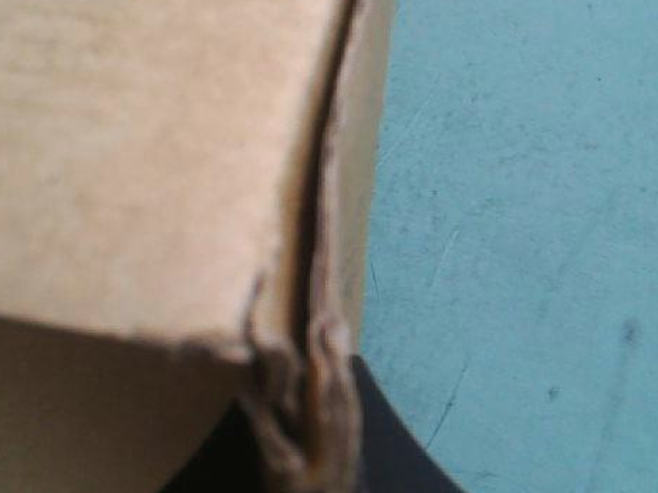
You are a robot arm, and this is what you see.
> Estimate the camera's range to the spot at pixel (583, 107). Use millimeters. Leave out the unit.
298
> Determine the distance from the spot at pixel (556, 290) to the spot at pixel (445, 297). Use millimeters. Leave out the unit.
42
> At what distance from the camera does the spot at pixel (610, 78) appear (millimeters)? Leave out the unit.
303
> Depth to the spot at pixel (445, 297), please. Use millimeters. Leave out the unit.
270
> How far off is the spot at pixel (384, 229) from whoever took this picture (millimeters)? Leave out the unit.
278
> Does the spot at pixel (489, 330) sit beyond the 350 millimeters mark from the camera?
No.
